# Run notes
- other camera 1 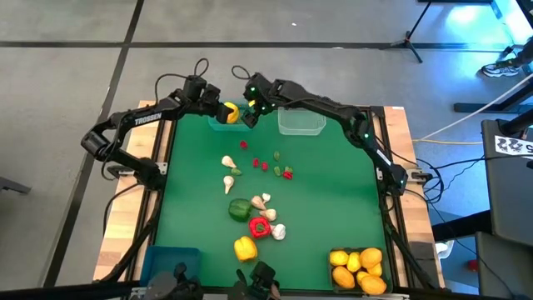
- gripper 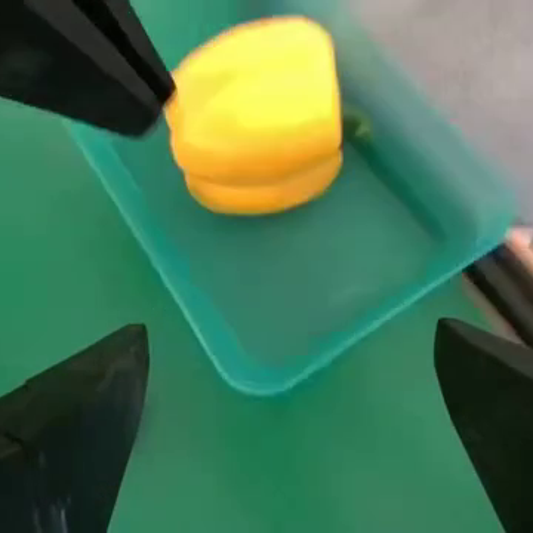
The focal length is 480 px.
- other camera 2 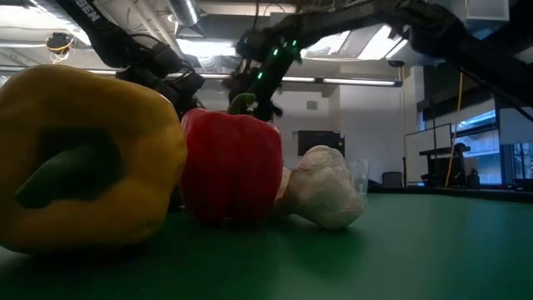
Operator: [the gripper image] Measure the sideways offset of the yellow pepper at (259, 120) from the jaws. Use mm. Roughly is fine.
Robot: left by 1
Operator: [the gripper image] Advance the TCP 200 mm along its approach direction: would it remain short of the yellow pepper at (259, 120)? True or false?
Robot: false
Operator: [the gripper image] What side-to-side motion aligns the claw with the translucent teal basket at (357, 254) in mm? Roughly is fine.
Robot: right by 52
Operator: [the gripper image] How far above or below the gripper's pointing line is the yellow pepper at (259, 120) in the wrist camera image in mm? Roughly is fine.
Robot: up by 42
